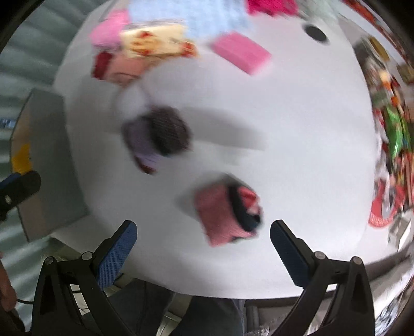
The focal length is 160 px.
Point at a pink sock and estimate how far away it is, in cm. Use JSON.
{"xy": [228, 214], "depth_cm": 15.5}
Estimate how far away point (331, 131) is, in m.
0.157
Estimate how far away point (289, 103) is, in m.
0.164
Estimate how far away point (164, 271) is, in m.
0.204
